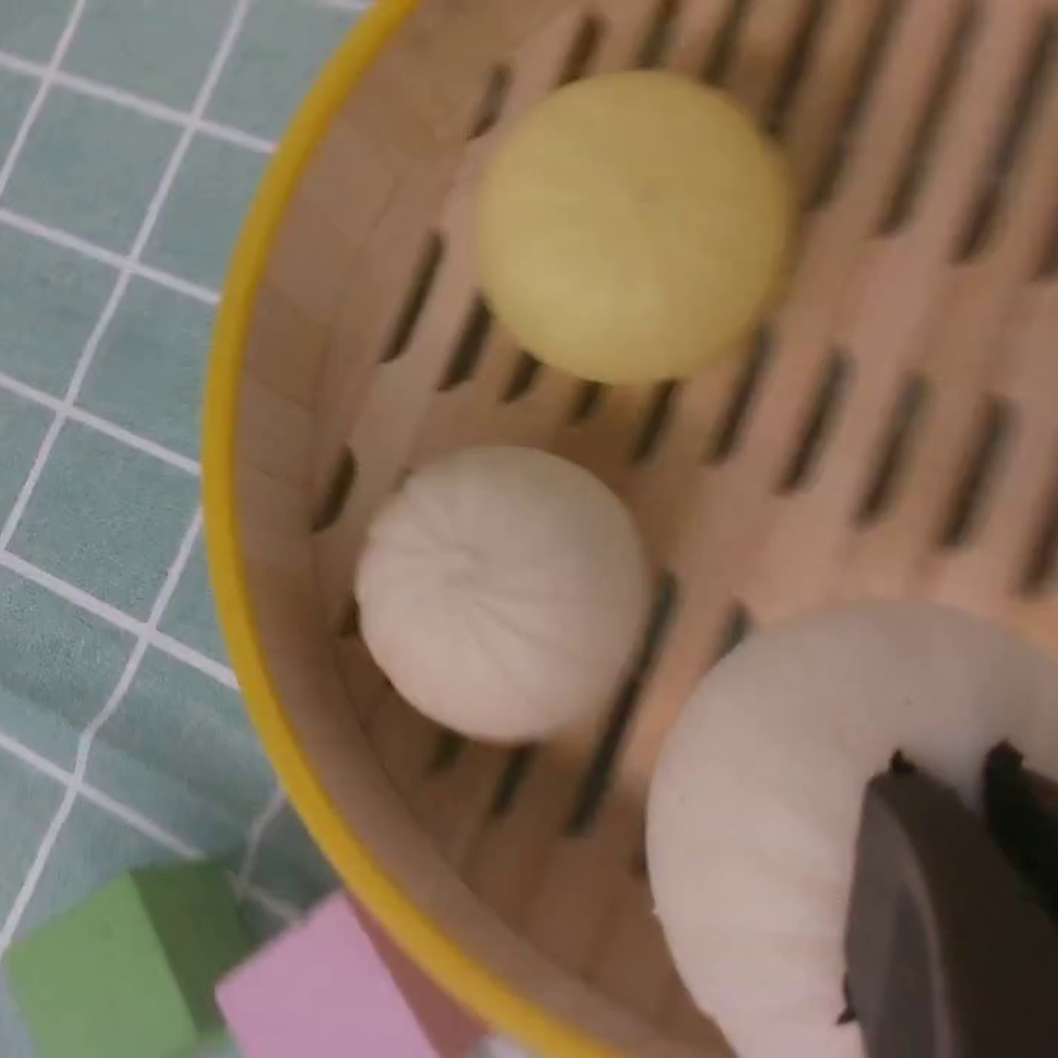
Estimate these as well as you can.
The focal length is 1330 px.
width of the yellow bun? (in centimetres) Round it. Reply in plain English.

Side to side, the width of the yellow bun is about 5cm.

